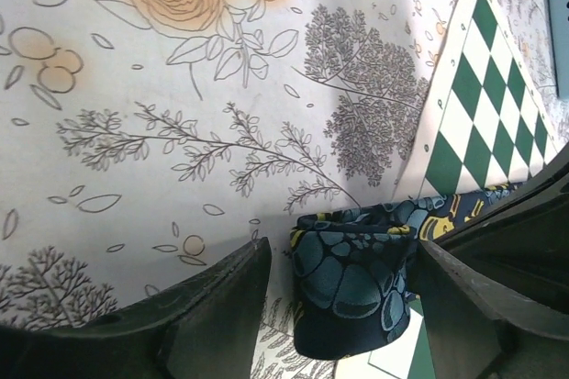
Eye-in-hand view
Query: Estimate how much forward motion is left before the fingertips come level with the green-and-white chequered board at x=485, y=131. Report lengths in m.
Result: About 0.157 meters.
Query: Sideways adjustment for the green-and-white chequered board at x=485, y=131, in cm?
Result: 11.4 centimeters right.
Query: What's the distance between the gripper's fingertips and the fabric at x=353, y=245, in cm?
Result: About 1.2 centimeters.
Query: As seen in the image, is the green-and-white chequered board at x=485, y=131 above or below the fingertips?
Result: Above.
